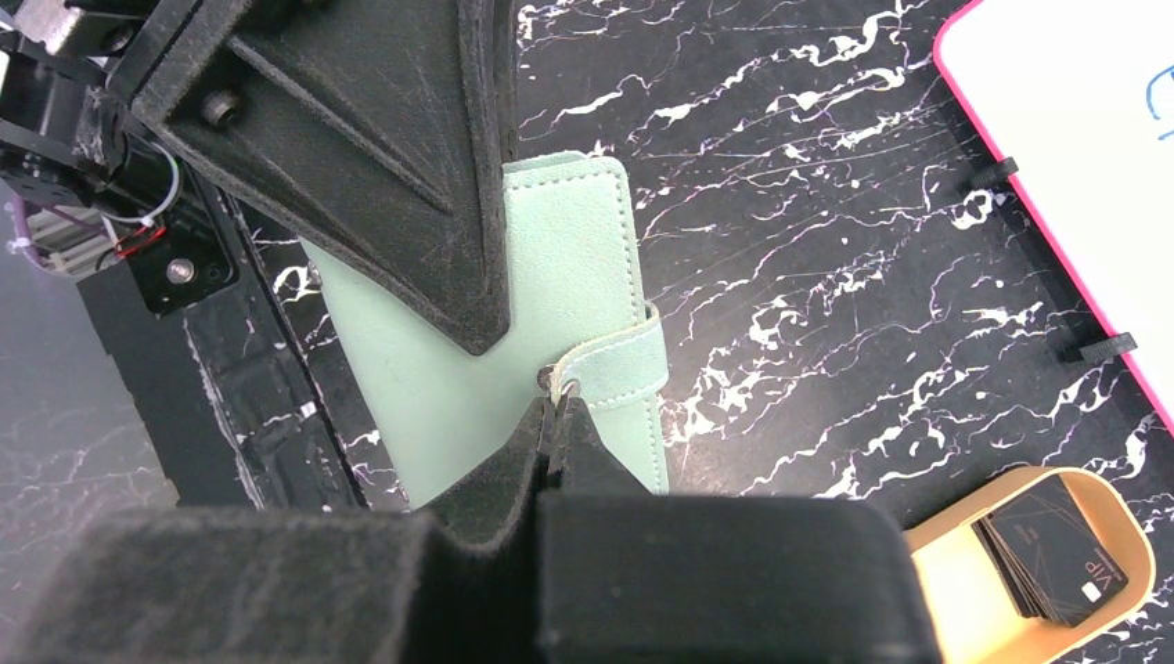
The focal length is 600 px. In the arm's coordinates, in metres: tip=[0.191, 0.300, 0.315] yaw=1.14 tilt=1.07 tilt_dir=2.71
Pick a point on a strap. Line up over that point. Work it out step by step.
Strap: pixel (618, 365)
Where the gripper would land: (574, 441)
Error right in the image ≈ 0.015 m
Error up in the image ≈ 0.011 m
Image right, in the arm's axes = (cos(yaw), sin(yaw)) = (cos(1.14), sin(1.14)) = (0.418, 0.909)
Image up, in the arm's axes = (-sin(yaw), cos(yaw)) = (-0.909, 0.418)
Move = error right × image right + error up × image up = 0.015 × (0.418, 0.909) + 0.011 × (-0.909, 0.418) = (-0.004, 0.018) m
Goal = tip + move = (0.191, 0.300) + (-0.004, 0.018) = (0.187, 0.318) m
Length of the move = √((-0.004)² + 0.018²) = 0.018 m
Lined up to begin with (within 0.02 m)? 0.018 < 0.02, so yes
